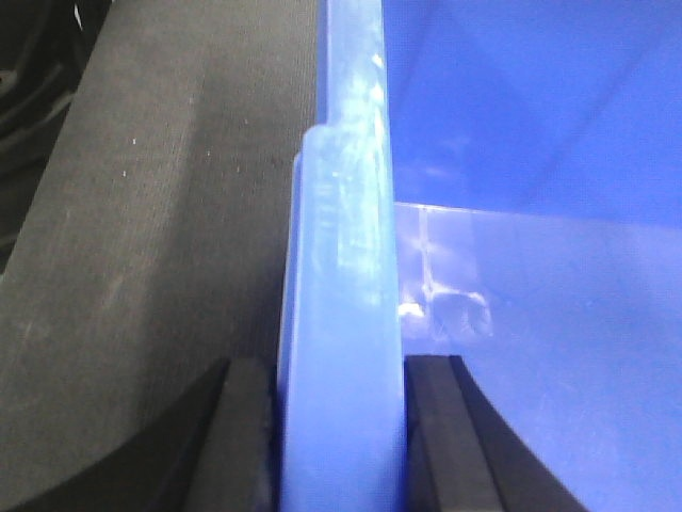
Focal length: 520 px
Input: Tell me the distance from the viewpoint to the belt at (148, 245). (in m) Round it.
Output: The range from the camera to the belt at (148, 245) is 0.33 m.
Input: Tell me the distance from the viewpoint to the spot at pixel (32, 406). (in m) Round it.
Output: The range from the camera to the spot at pixel (32, 406) is 0.27 m.
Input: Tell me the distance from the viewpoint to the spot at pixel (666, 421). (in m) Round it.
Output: The range from the camera to the spot at pixel (666, 421) is 0.29 m.
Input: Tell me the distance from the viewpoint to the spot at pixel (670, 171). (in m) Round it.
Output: The range from the camera to the spot at pixel (670, 171) is 0.30 m.
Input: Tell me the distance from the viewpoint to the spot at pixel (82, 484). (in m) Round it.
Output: The range from the camera to the spot at pixel (82, 484) is 0.07 m.
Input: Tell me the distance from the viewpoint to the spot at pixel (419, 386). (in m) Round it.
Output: The range from the camera to the spot at pixel (419, 386) is 0.09 m.
